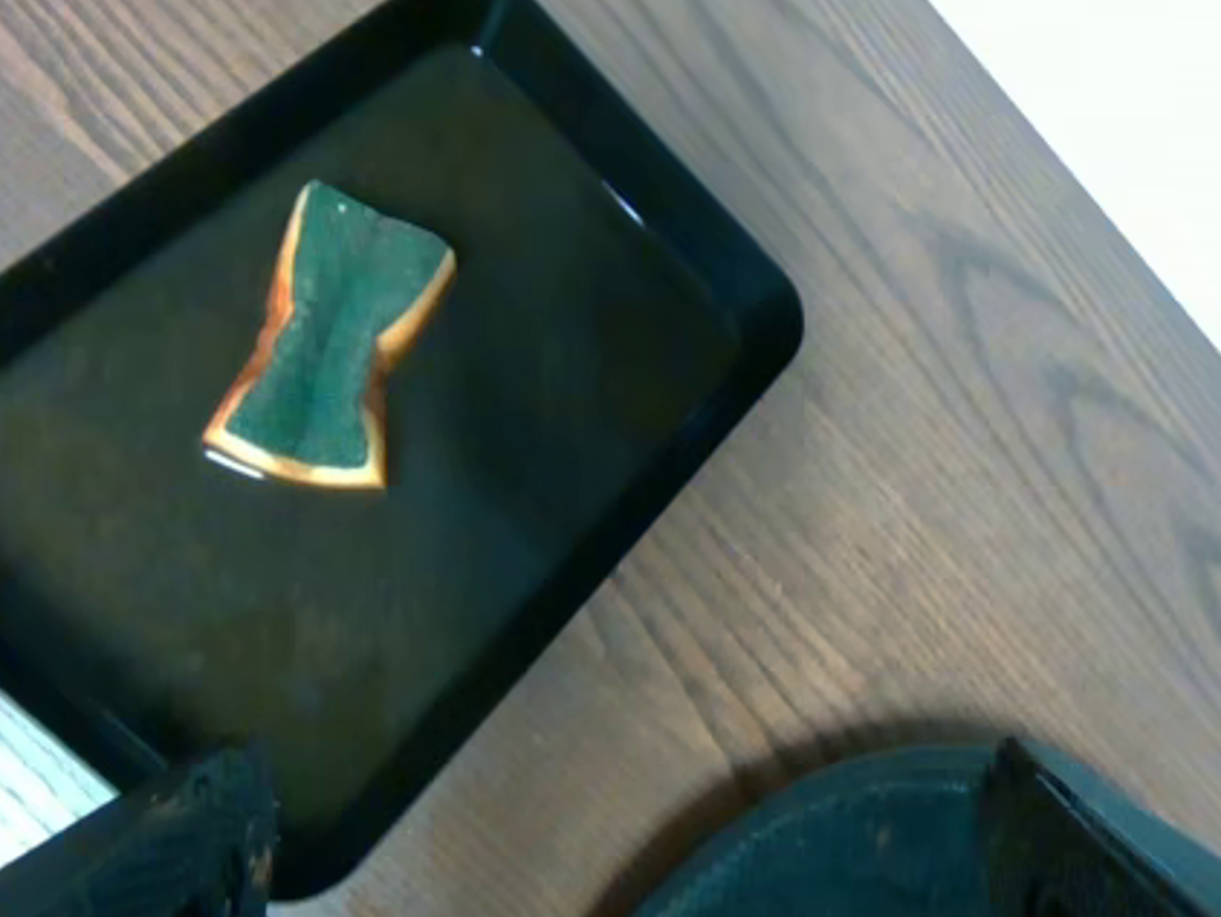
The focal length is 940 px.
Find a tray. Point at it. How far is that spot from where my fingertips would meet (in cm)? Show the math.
Where the fingertips would meet: at (618, 785), depth ≈ 9.5 cm
Tray: at (198, 608), depth ≈ 29.4 cm
Ahead = object depth − fingertip depth = 29.4 − 9.5 = 19.9 cm
Right of the fingertips ≈ -13.4 cm
Down from the fingertips ≈ 1.5 cm
Total distance = √(ahead² + right² + down²) = √(19.9² + (-13.4)² + 1.5²) = 24.0 cm
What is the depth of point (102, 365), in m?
0.295
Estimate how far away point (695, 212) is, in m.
0.353
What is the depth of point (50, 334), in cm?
29.0
